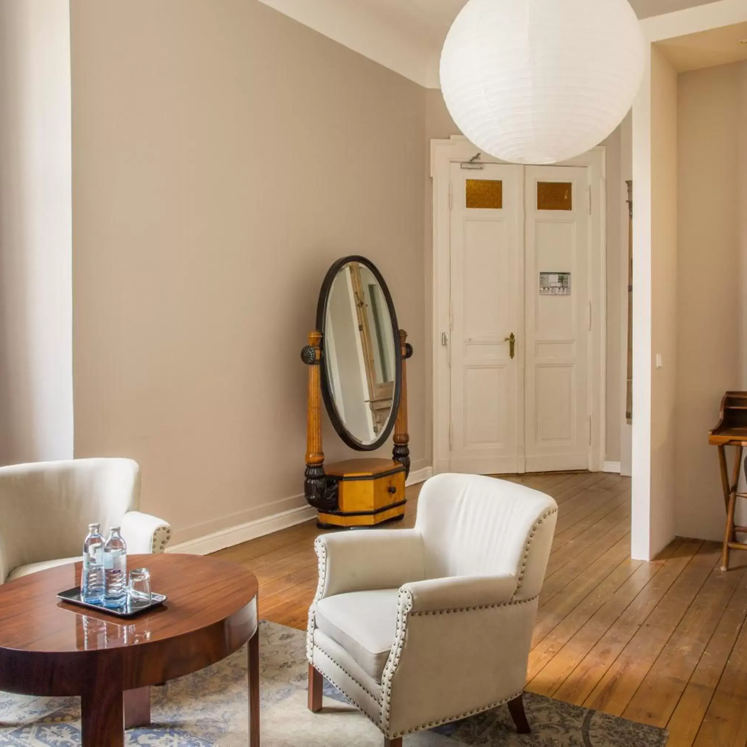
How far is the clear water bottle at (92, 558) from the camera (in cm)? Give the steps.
Edges: (93, 522), (92, 604)
Real size: about 20.9 cm
Size in the image = sqrt((93 - 92)^2 + (604 - 522)^2) = 82 px
Focal length: about 790 px
Depth = focal length * real size / size in the image = 790 * 20.9 / 82 = 201.4 cm
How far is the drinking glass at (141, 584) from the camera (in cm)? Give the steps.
Edges: (139, 567), (139, 601)
Real size: about 8.8 cm
Size in the image = 601 - 567 = 34 px
Depth = focal length * real size / size in the image = 790 * 8.8 / 34 = 204.5 cm
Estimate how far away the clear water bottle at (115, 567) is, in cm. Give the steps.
Edges: (115, 527), (116, 607)
Real size: about 20.5 cm
Size in the image = sqrt((116 - 115)^2 + (607 - 527)^2) = 80 px
Depth = focal length * real size / size in the image = 790 * 20.5 / 80 = 202.4 cm
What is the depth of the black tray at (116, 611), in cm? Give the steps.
Edges: (56, 596), (163, 604)
Real size: about 26.4 cm
Size in the image = sqrt((163 - 56)^2 + (604 - 596)^2) = 107 px
Depth = focal length * real size / size in the image = 790 * 26.4 / 107 = 194.9 cm
